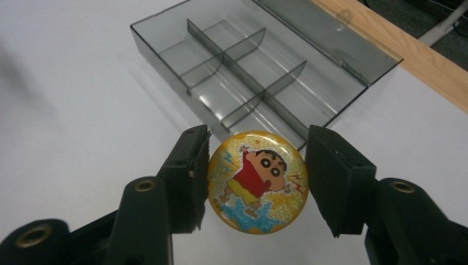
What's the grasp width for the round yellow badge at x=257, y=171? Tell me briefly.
To grasp the round yellow badge at x=257, y=171, the gripper must open about 0.035 meters.
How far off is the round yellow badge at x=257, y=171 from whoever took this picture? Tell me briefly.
Along the camera's viewing axis, the round yellow badge at x=257, y=171 is 0.086 meters out.
